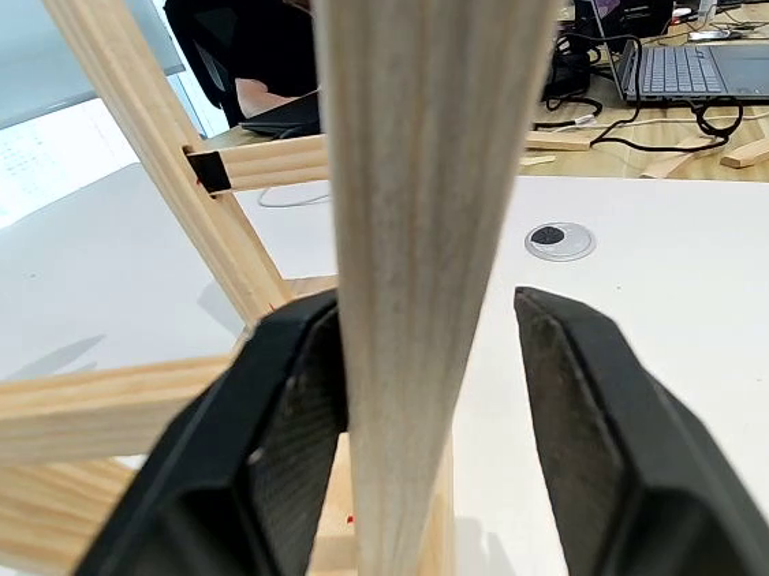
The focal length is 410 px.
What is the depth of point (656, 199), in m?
0.347
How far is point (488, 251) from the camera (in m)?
0.062
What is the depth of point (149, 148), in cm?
19.6
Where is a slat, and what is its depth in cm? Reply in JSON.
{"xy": [84, 3], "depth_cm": 18.0}
